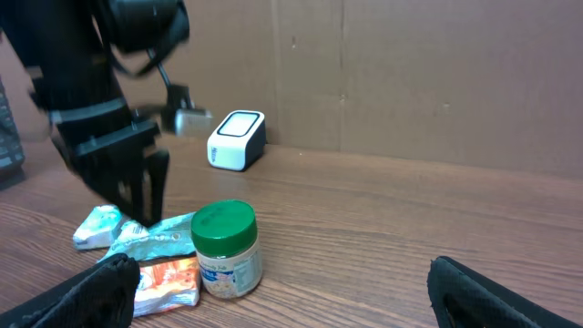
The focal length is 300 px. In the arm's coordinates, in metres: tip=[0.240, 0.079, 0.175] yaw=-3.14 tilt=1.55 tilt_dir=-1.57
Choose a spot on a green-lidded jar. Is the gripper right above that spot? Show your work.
Green-lidded jar: pixel (223, 224)
Spot straight below the gripper: below the picture
Gap right in the picture ≈ -0.071 m
Gap up in the picture ≈ 0.166 m
Picture right, in the arm's axes = (cos(yaw), sin(yaw)) = (cos(-3.14), sin(-3.14)) = (-1.000, -0.002)
Picture up, in the arm's axes = (-sin(yaw), cos(yaw)) = (0.002, -1.000)
Move = gap right × picture right + gap up × picture up = -0.071 × (-1.000, -0.002) + 0.166 × (0.002, -1.000) = (0.071, -0.166) m
New position = tip + move = (0.240, 0.079) + (0.071, -0.166) = (0.311, -0.087) m
Length of the move = √(0.071² + (-0.166)²) = 0.181 m
Lined up (within 0.02 m)? 0.181 ≥ 0.02, so no
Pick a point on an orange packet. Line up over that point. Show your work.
Orange packet: pixel (168, 290)
Spot straight below the gripper: below the picture
Gap right in the picture ≈ -0.128 m
Gap up in the picture ≈ 0.137 m
Picture right, in the arm's axes = (cos(yaw), sin(yaw)) = (cos(-3.14), sin(-3.14)) = (-1.000, -0.002)
Picture up, in the arm's axes = (-sin(yaw), cos(yaw)) = (0.002, -1.000)
Move = gap right × picture right + gap up × picture up = -0.128 × (-1.000, -0.002) + 0.137 × (0.002, -1.000) = (0.128, -0.137) m
New position = tip + move = (0.240, 0.079) + (0.128, -0.137) = (0.368, -0.058) m
Length of the move = √(0.128² + (-0.137)²) = 0.187 m
Lined up before moving (within 0.02 m)? 0.187 ≥ 0.02, so no
